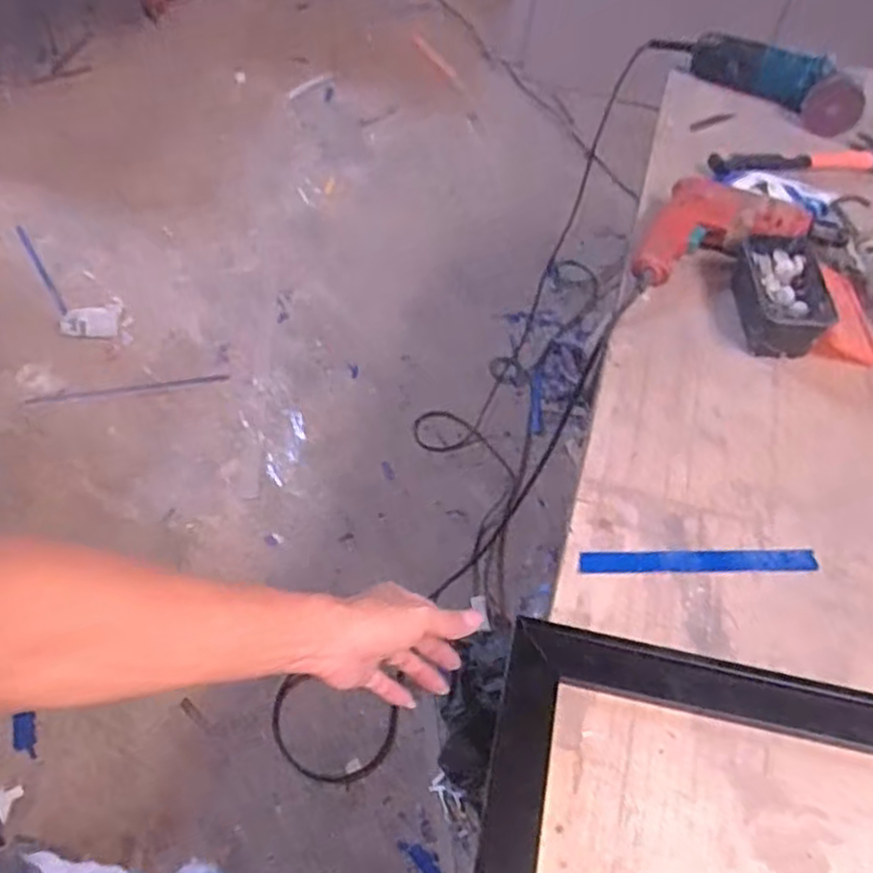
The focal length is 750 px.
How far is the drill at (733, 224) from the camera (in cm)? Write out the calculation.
Edges: (631, 269), (808, 211)
True span ≈ 22.2 cm
Span in pixels = sqrt((808 - 631)^2 + (269 - 211)^2) = 186 px
Depth = focal length * true span / span in pixels = 750 * 22.2 / 186 = 89.5 cm
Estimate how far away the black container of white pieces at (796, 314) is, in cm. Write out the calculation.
Edges: (784, 239), (784, 357)
True span ≈ 13.4 cm
Span in pixels = 357 - 239 = 118 px
Depth = focal length * true span / span in pixels = 750 * 13.4 / 118 = 85.2 cm
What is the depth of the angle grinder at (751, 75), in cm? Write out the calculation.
Edges: (655, 41), (848, 131)
True span ≈ 29.7 cm
Span in pixels = sqrt((848 - 655)^2 + (131 - 41)^2) = 213 px
Depth = focal length * true span / span in pixels = 750 * 29.7 / 213 = 104.6 cm
